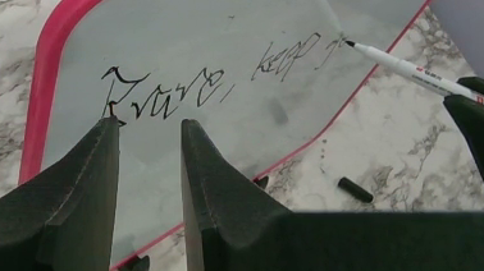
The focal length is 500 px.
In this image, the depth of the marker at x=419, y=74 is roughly 29.8cm.
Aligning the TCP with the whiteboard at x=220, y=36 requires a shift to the right.
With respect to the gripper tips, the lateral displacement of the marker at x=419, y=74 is 15.5cm to the right.
